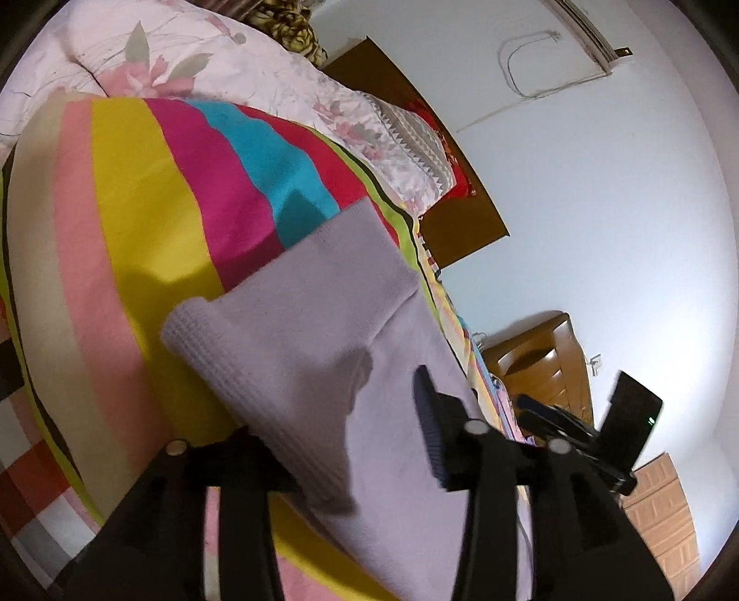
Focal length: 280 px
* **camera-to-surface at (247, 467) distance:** 0.2 feet.
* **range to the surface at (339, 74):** 4.4 feet.
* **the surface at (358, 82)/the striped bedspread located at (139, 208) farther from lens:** The surface at (358, 82).
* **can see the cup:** N.
